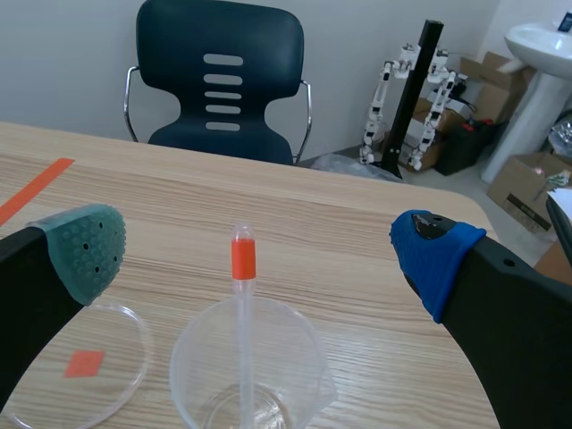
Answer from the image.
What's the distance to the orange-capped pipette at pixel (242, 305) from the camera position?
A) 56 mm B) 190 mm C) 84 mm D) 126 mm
B

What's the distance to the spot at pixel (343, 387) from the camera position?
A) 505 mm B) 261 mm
B

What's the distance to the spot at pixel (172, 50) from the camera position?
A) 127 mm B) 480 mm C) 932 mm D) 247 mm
C

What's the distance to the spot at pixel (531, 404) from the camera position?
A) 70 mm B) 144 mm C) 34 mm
A

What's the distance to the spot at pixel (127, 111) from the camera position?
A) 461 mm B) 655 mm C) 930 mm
C

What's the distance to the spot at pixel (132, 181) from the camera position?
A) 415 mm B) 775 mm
A

